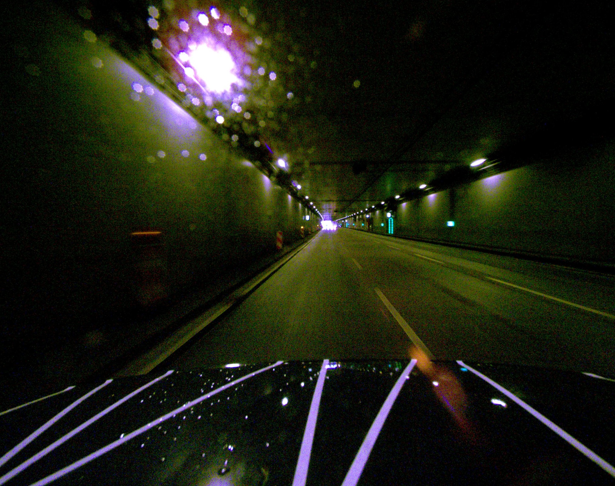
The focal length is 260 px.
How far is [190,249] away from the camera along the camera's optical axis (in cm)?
654

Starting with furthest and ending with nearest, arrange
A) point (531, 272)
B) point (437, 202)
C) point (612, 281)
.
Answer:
point (437, 202) → point (531, 272) → point (612, 281)

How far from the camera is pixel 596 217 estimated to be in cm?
807

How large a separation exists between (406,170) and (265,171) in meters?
8.58

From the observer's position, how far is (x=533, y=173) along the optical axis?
10660 mm

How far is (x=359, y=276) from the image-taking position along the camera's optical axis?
28.7 ft

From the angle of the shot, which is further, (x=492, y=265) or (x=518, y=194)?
(x=518, y=194)

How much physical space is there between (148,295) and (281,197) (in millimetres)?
14502

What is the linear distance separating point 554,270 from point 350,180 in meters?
13.1

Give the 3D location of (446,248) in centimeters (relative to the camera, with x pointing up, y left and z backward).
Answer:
(-38, -929, -1661)

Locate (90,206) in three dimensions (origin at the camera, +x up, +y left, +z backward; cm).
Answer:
(52, 304, -390)

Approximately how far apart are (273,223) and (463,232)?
12685 mm

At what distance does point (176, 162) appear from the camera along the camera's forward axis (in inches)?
232

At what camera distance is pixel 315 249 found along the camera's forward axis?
18.5 m

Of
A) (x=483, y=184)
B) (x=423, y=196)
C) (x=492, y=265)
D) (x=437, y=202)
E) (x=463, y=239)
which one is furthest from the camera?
(x=423, y=196)

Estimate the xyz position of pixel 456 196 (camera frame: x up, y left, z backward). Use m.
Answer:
(3.31, -10.71, -17.64)

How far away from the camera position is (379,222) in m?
46.3

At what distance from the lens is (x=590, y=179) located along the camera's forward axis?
821 cm

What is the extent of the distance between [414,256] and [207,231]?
10518 mm

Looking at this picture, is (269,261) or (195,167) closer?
(195,167)

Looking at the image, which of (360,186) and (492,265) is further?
(360,186)

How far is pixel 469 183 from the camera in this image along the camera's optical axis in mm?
15955

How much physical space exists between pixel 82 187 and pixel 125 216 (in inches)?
33.3
